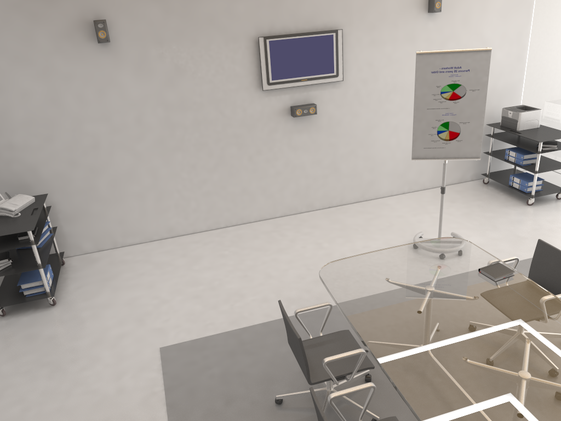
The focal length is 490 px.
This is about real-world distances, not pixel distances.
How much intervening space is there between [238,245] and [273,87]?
188 cm

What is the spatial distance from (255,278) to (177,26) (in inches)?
110

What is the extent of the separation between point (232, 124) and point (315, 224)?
160 cm

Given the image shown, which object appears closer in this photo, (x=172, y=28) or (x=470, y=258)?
(x=470, y=258)

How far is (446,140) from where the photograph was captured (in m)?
4.82

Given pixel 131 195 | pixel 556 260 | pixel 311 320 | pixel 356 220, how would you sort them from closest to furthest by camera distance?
pixel 556 260
pixel 311 320
pixel 131 195
pixel 356 220

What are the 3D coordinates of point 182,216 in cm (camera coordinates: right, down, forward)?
(-121, 8, 598)

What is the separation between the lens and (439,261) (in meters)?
3.70

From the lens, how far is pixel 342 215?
6.30 metres

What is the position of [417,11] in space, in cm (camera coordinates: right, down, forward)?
(166, -241, 588)

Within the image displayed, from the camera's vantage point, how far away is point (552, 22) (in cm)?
607

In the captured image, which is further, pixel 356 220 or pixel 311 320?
pixel 356 220

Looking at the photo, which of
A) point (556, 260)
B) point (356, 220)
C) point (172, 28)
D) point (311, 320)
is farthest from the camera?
point (356, 220)

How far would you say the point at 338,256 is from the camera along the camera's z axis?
5.33 metres

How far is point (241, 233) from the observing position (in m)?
6.02

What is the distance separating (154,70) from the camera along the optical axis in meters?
5.26

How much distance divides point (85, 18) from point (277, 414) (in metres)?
4.16

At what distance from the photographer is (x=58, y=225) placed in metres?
5.58

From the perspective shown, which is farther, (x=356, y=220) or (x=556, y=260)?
(x=356, y=220)

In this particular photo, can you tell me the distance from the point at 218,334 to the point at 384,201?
331cm

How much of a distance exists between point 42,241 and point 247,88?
2.80 metres

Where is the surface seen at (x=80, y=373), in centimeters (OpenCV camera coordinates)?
(-161, 131, 391)

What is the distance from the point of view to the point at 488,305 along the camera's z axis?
3161 mm
